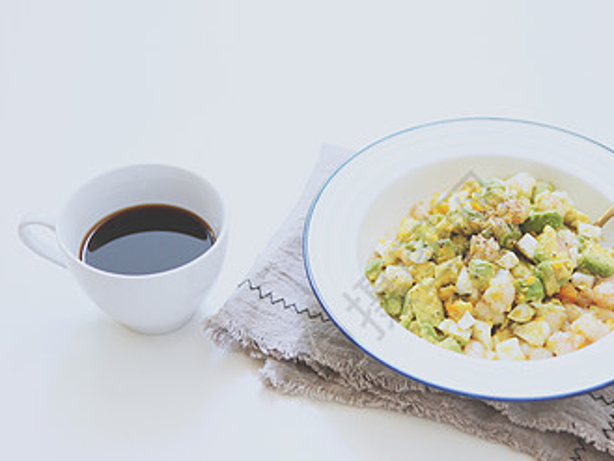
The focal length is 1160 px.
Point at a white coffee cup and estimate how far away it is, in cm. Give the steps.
Position in the image: (135, 290)
Edges: (27, 215), (219, 271)
Span in the image = √((219 - 27)² + (271 - 215)²) = 200 px
Real span ≈ 11.0 cm
Distance = focal length · real span / span in the image = 1160 · 11.0 / 200 = 63.8 cm
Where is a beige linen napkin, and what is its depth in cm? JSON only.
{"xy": [542, 432], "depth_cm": 63.6}
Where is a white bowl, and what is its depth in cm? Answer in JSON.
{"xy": [499, 155], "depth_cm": 74.9}
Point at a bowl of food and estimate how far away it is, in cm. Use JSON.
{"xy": [501, 260], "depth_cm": 67.7}
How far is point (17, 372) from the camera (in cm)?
65.2
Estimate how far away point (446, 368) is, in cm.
61.5
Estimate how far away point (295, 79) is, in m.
0.888
